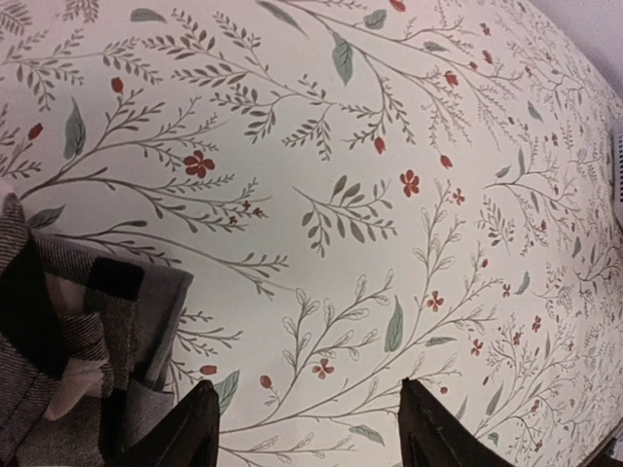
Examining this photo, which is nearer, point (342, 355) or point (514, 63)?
point (342, 355)

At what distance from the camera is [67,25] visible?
130 mm

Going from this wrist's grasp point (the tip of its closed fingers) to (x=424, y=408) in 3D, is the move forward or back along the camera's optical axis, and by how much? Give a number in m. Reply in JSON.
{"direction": "back", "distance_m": 0.018}

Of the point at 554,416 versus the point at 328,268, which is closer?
the point at 328,268

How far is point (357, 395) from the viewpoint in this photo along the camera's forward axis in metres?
0.18

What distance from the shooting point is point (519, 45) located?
28.3 cm

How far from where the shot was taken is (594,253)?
1.038ft

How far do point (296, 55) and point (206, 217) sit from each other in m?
0.11

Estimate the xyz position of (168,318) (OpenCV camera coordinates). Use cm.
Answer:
(-6.0, 3.9, 13.1)

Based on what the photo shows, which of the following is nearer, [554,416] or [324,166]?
[324,166]

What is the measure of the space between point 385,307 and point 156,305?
128 mm

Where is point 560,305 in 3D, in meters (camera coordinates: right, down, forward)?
(0.264, 0.080, 0.273)

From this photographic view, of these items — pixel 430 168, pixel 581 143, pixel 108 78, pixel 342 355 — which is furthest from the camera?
pixel 581 143

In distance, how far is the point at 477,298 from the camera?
0.726 feet

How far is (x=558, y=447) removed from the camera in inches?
11.15

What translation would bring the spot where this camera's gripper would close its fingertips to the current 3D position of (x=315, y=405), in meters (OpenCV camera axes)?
(0.004, 0.048, 0.077)

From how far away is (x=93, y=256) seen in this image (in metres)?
0.09

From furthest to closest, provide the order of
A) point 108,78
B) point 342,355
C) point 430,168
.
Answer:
point 430,168 → point 342,355 → point 108,78

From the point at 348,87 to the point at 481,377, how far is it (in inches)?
9.31

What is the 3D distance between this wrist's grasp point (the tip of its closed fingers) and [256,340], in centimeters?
7.3

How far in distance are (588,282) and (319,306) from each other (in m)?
0.37

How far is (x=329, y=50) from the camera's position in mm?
189

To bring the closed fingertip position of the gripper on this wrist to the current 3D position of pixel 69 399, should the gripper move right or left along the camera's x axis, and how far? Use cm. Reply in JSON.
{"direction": "left", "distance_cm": 7.3}

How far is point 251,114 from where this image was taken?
16.8cm

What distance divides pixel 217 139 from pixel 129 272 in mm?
87

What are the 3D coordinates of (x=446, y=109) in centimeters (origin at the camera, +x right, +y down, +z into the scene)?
(10.3, -8.9, 22.2)

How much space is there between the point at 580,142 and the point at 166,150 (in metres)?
0.46
